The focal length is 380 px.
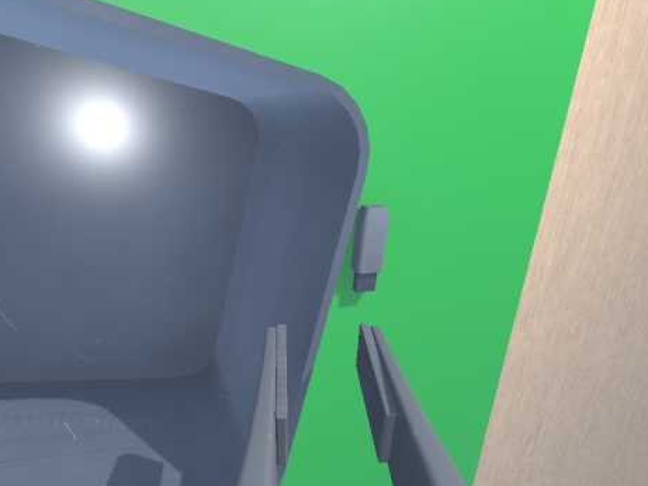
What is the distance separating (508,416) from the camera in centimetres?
216.4

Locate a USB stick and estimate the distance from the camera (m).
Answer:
(368, 246), 0.199 m

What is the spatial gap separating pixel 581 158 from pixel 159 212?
2021 millimetres

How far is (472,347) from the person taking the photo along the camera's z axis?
11.01 inches

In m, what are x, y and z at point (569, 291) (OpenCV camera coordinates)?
(1.206, 0.236, 2.049)

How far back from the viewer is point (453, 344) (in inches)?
10.60

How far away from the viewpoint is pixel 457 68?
202mm

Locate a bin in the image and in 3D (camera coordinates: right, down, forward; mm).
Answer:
(62,264), at (-104, 9, 142)

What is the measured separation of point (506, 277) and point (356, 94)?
168mm

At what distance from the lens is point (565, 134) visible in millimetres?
1675

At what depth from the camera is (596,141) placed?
5.827ft

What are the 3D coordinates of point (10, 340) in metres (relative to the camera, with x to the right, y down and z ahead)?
(-0.125, 0.039, 0.142)

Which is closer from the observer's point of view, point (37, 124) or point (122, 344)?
point (37, 124)

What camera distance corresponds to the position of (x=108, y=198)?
143mm

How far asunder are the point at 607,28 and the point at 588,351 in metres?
1.651

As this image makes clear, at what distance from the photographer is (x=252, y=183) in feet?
0.540

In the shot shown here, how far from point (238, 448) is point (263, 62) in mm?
129
